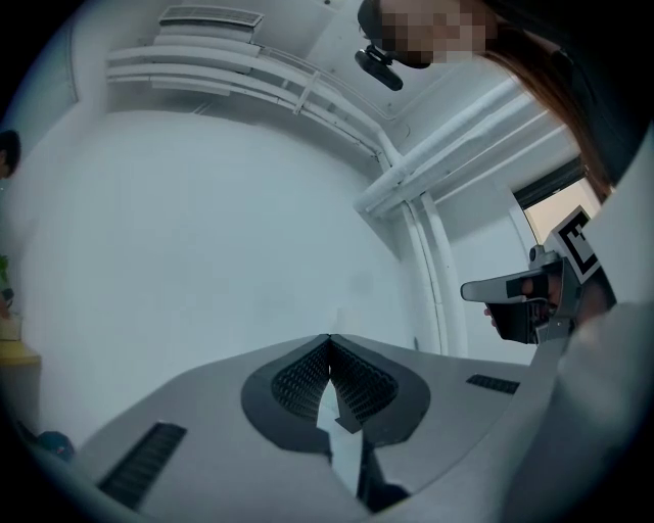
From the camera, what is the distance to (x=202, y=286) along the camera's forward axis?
0.553 m

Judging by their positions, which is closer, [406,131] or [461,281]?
[461,281]

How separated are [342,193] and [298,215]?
545 millimetres

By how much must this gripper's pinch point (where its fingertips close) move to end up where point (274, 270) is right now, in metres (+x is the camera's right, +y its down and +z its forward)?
(-0.275, -0.005, 0.649)

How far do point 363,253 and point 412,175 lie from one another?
2.469 feet

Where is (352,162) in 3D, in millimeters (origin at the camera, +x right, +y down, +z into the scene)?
(285, -1121, 1579)

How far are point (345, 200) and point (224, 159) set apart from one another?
37.77 inches

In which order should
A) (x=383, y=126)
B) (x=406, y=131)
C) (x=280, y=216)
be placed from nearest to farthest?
1. (x=280, y=216)
2. (x=406, y=131)
3. (x=383, y=126)

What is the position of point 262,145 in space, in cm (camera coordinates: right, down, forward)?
(-49.6, -88.2, 96.6)

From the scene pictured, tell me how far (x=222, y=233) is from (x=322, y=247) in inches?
22.54

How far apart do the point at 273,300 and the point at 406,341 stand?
3.732ft

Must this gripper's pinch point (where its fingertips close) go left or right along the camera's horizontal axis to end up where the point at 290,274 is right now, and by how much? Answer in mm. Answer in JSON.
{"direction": "left", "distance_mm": 200}

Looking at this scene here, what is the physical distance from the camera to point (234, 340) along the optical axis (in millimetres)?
555

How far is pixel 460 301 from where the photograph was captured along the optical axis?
2.559 ft

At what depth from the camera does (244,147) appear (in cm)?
87.6

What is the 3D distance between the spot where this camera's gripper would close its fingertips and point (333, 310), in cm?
79.5

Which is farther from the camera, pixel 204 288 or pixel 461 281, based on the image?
pixel 461 281

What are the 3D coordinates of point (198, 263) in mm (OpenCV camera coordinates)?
(-569, 10, 570)

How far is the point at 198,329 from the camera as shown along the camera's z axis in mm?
491

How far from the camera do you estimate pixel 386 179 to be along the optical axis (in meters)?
1.050

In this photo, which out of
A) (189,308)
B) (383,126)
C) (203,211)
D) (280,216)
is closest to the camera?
(189,308)

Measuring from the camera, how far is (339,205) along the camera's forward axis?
1.198 m

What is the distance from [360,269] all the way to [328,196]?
615 mm

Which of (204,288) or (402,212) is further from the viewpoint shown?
(402,212)

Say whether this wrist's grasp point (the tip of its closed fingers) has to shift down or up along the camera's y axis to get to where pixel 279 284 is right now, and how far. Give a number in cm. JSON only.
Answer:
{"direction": "down", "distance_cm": 6.6}

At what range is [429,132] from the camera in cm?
100.6

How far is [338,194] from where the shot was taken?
1.241 metres
